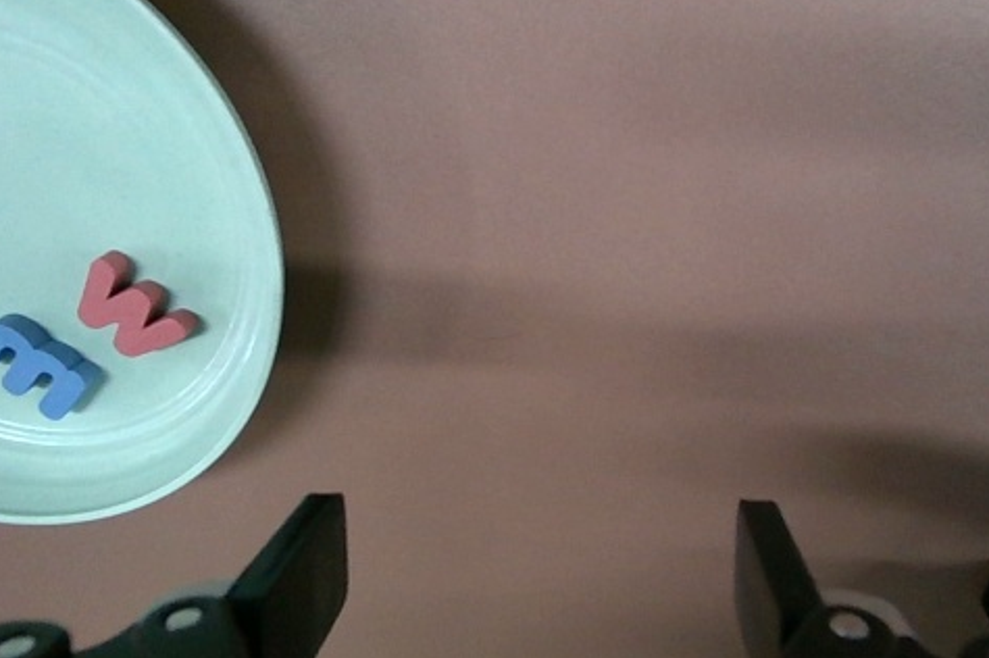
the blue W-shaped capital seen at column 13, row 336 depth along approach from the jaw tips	3.9 inches.
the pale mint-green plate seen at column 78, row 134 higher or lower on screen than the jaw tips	Higher.
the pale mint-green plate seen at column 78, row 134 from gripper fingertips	7.7 inches.
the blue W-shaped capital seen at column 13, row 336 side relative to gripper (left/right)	Left.
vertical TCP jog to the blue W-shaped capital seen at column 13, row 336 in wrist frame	Up by 0.9 inches.
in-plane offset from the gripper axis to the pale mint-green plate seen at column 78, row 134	Left by 5.9 inches, up by 3.5 inches.
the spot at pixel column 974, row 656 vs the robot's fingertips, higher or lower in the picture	Lower.
